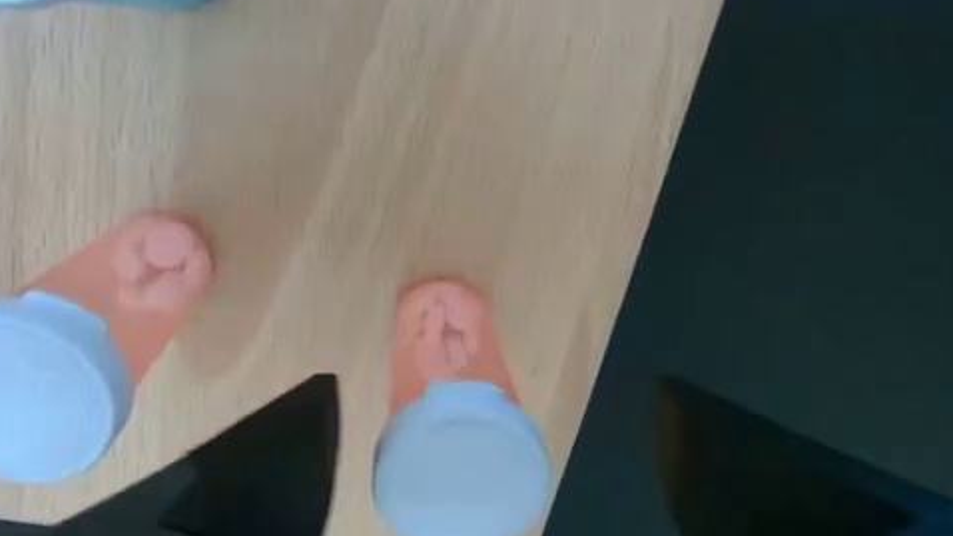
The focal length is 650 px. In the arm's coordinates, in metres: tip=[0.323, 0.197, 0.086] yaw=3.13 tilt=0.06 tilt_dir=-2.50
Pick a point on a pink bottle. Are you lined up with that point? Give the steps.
Pink bottle: pixel (461, 457)
Where the gripper would land: (493, 413)
Offset right in the picture ≈ -0.008 m
Offset up in the picture ≈ 0.004 m
Picture right, in the arm's axes = (cos(yaw), sin(yaw)) = (cos(3.13), sin(3.13)) = (-1.000, 0.012)
Picture up, in the arm's axes = (-sin(yaw), cos(yaw)) = (-0.012, -1.000)
Move = offset right · picture right + offset up · picture up = -0.008 · (-1.000, 0.012) + 0.004 · (-0.012, -1.000) = (0.008, -0.004) m
New position = tip + move = (0.323, 0.197) + (0.008, -0.004) = (0.331, 0.193) m
Length of the move = √(0.008² + (-0.004)²) = 0.009 m
Lined up (within 0.02 m)? 0.009 < 0.02, so yes
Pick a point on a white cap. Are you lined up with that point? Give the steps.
White cap: pixel (18, 381)
Where the gripper would land: (493, 413)
Offset right in the picture ≈ -0.064 m
Offset up in the picture ≈ 0.017 m
Picture right, in the arm's axes = (cos(yaw), sin(yaw)) = (cos(3.13), sin(3.13)) = (-1.000, 0.012)
Picture up, in the arm's axes = (-sin(yaw), cos(yaw)) = (-0.012, -1.000)
Move = offset right · picture right + offset up · picture up = -0.064 · (-1.000, 0.012) + 0.017 · (-0.012, -1.000) = (0.064, -0.018) m
New position = tip + move = (0.323, 0.197) + (0.064, -0.018) = (0.387, 0.179) m
Length of the move = √(0.064² + (-0.018)²) = 0.066 m
Lined up (within 0.02 m)? 0.066 ≥ 0.02, so no
